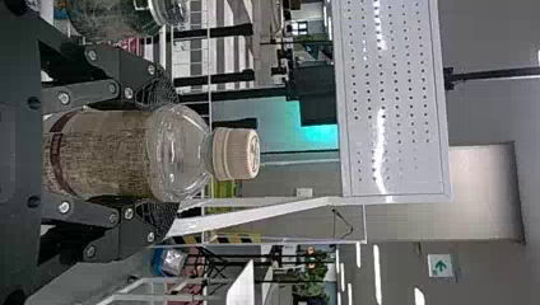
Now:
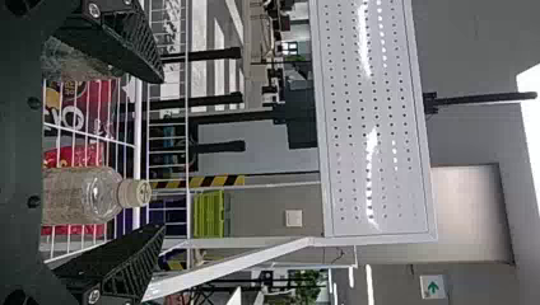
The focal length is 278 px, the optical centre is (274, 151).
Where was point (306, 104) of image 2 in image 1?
[316, 82]
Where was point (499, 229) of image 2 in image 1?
[511, 208]
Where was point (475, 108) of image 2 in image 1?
[492, 86]
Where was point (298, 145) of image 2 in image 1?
[310, 122]
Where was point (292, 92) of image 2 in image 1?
[303, 69]
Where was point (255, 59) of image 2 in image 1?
[264, 38]
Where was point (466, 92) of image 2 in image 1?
[483, 69]
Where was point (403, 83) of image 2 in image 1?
[423, 47]
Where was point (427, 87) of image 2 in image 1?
[444, 63]
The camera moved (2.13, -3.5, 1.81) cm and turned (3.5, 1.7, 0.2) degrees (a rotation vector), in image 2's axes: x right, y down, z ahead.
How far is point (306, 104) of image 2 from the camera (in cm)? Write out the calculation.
Match in image 1: (316, 82)
Lens distortion: small
With the camera's turn undone = (316, 82) rotated by (-3.5, -1.7, -0.2) degrees = (307, 100)
Parallax in y = 100 - 104 = -4 px, too small to triangulate
Depth by eye: about 143.8 cm
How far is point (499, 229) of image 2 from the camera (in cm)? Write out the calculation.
Match in image 1: (511, 208)
Lens distortion: small
With the camera's turn undone = (511, 208) rotated by (-3.5, -1.7, -0.2) degrees = (501, 223)
Parallax in y = 223 - 229 = -6 px, too small to triangulate
Depth by eye: about 188.9 cm
